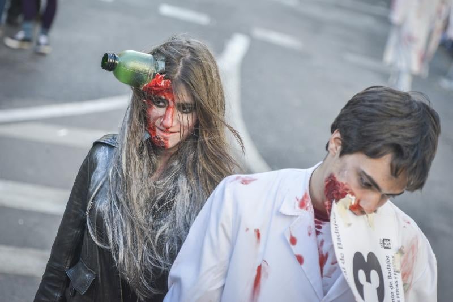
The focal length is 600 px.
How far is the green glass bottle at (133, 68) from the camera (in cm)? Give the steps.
Endpoints: (102, 57), (164, 72)
Physical span ≈ 30.5 cm
Span in the image = √((164 - 102)² + (72 - 57)²) = 64 px
Distance from the camera = focal length · physical span / span in the image = 600 · 30.5 / 64 = 285.9 cm
